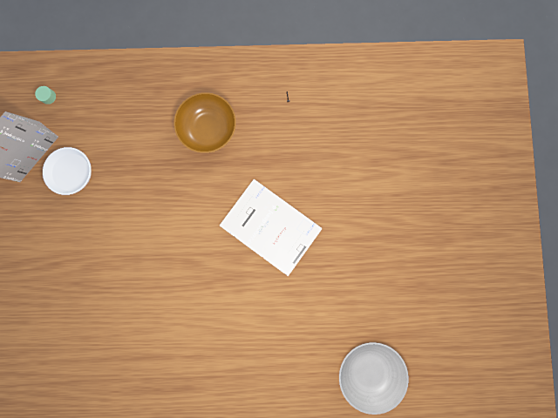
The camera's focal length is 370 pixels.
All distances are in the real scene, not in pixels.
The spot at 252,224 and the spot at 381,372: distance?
16 inches
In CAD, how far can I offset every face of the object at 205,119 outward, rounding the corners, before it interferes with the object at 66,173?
8 inches
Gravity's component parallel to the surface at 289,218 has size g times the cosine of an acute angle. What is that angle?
90°
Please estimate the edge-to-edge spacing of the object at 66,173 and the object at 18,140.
1 inch
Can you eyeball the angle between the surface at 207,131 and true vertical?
90°
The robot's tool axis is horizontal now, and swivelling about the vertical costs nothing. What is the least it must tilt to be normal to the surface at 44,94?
89°
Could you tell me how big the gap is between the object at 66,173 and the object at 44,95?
5 inches
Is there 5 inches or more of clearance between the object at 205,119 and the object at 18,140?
yes
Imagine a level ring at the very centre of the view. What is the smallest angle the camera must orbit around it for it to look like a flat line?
85°
